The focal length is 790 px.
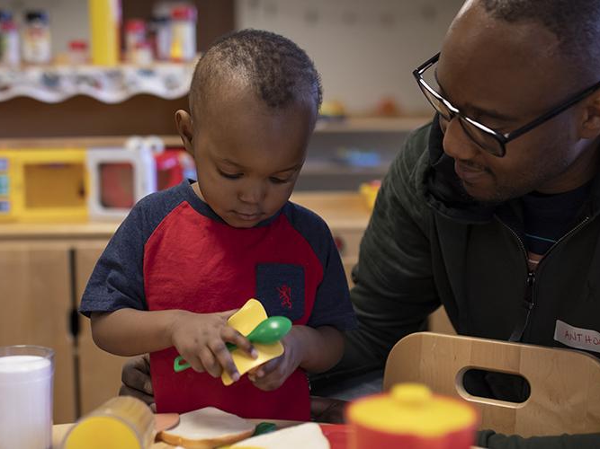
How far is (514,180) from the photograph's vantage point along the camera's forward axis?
1.17 m

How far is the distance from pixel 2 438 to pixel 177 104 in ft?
7.20

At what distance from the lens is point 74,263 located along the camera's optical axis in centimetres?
252

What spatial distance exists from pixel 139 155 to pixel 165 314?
1657 mm

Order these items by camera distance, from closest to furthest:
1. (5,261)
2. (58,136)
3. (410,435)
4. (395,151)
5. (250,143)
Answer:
(410,435)
(250,143)
(5,261)
(58,136)
(395,151)

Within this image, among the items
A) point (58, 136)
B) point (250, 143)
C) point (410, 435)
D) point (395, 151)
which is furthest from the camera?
point (395, 151)

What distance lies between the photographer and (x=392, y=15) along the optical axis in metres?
5.56

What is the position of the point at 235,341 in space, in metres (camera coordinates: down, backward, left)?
(0.14, -0.92, 0.08)

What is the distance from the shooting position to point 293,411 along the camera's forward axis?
3.90 feet

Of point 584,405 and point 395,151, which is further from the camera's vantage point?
point 395,151

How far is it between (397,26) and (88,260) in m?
3.69

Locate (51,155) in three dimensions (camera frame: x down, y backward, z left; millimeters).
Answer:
(-236, -2734, 852)

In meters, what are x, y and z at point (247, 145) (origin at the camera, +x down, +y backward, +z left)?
(-0.10, -1.03, 0.07)

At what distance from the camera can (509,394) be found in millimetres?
1393

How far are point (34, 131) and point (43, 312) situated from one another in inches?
32.1

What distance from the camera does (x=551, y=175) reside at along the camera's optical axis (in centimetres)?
118

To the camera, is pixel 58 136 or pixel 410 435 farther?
pixel 58 136

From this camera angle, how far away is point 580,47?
3.54 feet

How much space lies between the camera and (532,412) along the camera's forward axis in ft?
3.61

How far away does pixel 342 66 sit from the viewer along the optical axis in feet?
18.4

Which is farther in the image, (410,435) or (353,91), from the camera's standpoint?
(353,91)

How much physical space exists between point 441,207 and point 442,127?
0.14 metres

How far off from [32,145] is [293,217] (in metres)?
1.83
